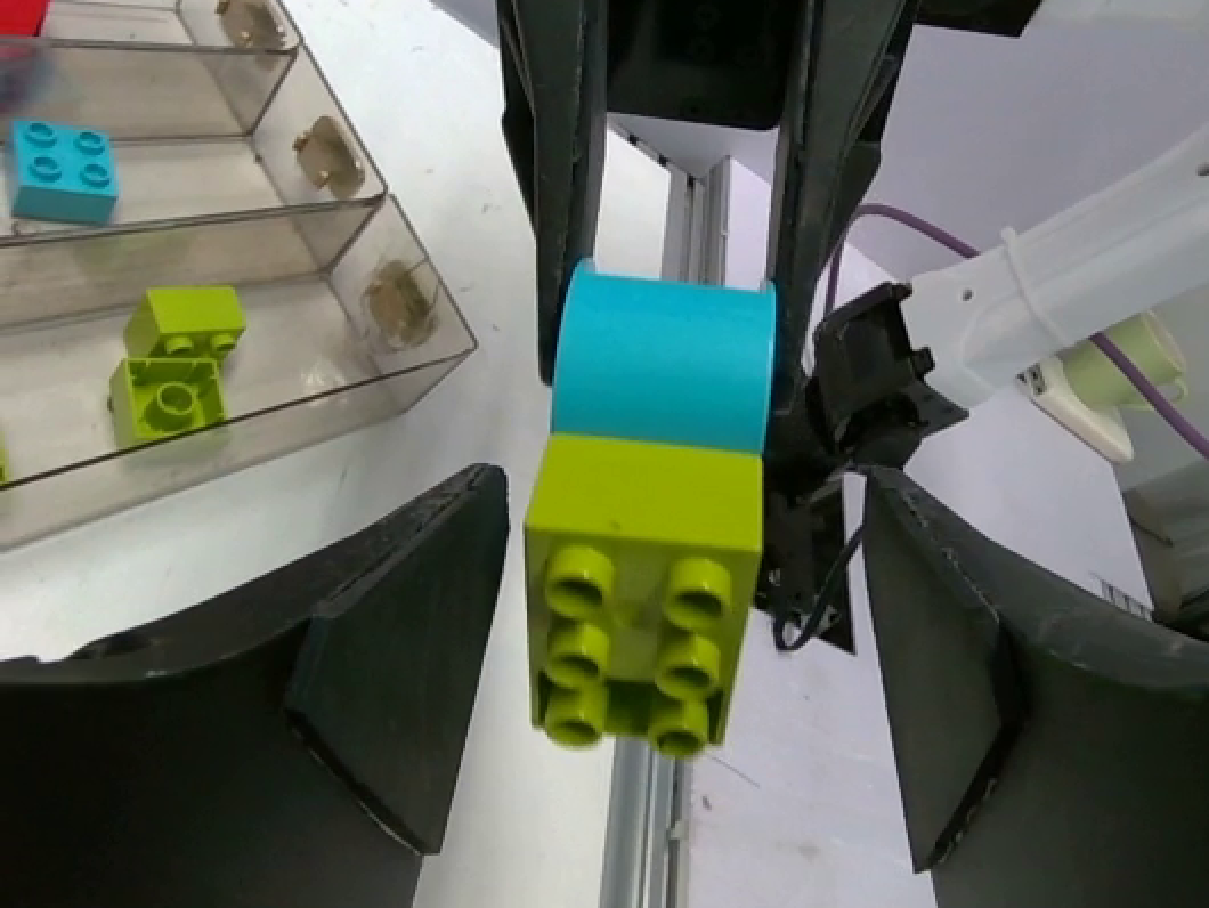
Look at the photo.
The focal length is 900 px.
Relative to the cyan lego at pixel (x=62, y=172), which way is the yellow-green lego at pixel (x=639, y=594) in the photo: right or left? right
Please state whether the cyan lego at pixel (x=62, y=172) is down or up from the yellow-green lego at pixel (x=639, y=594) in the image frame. up
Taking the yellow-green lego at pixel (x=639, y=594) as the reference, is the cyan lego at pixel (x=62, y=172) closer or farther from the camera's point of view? farther
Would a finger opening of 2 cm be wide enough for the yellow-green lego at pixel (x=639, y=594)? nope
